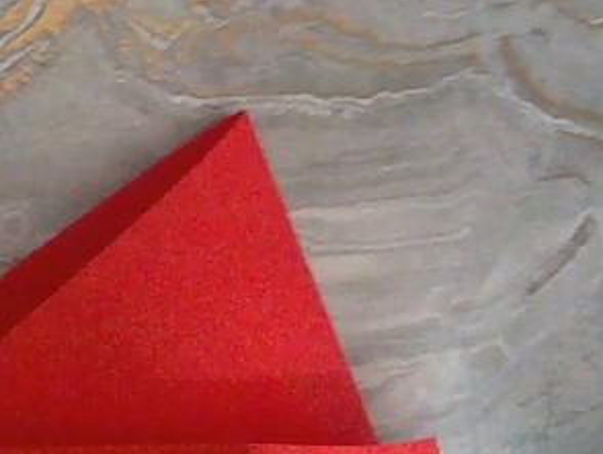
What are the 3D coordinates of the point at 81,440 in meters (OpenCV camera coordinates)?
(-0.023, 0.023, 0.084)

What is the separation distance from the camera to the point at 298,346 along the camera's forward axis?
0.107 m

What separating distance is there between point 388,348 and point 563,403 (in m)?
0.064

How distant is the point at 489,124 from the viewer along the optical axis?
0.454 ft

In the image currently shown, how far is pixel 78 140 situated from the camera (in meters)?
0.089

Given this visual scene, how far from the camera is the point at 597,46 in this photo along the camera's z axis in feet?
0.509

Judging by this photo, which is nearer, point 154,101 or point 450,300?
point 154,101

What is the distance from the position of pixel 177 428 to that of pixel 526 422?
101 mm

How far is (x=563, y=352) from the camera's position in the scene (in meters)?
0.174

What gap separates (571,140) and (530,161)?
13 mm

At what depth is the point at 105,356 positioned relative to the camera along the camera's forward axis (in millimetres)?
86

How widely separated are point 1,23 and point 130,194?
0.024 m

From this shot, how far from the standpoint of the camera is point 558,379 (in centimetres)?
17.6

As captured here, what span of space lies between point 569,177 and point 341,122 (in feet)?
0.209

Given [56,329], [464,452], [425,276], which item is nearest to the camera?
[56,329]

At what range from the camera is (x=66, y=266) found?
0.282ft

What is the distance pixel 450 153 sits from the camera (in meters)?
0.133

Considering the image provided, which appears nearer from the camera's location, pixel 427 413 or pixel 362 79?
pixel 362 79

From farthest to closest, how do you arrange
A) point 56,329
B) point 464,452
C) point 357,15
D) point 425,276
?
point 464,452, point 425,276, point 357,15, point 56,329

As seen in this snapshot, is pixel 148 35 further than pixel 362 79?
No

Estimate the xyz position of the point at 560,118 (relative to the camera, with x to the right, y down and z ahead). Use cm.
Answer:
(4.8, -2.0, 15.2)

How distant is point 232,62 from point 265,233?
0.071 ft

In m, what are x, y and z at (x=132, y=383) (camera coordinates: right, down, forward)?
(-0.019, 0.017, 0.088)
